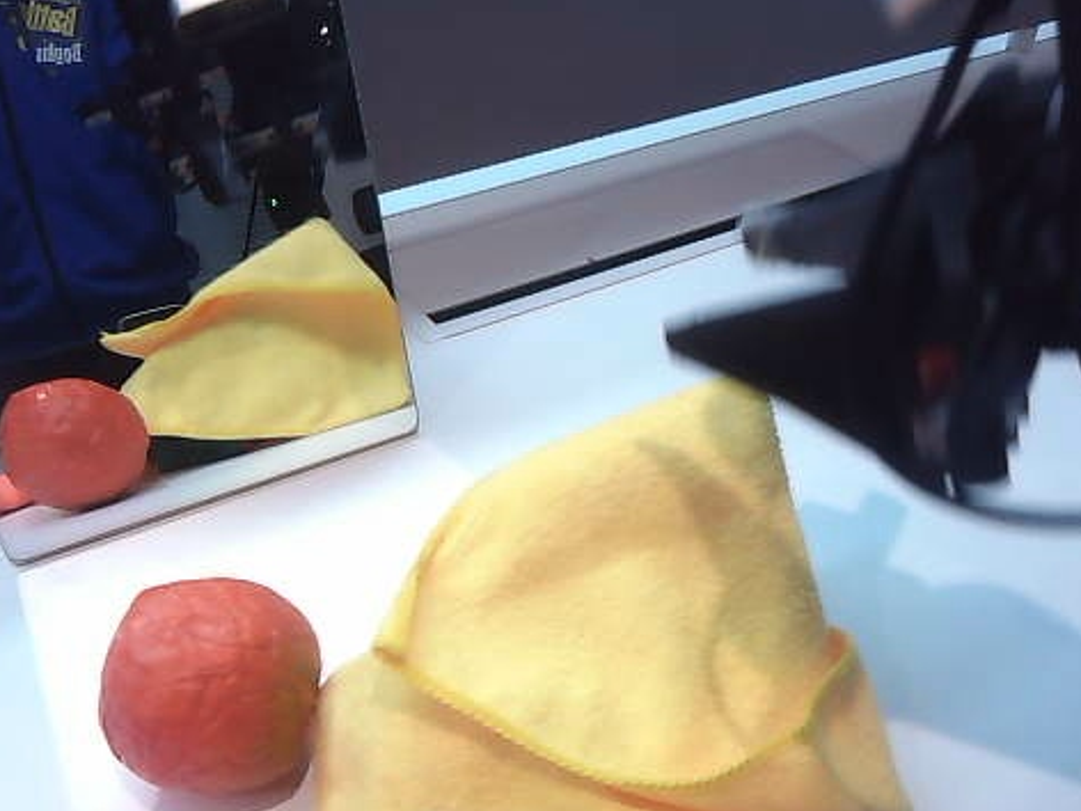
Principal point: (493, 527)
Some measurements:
Assuming the axes x right, y down, z forward, what is the location of the yellow rag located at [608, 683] in cm relative to the camera?
Answer:
(3.4, 4.7, 31.2)
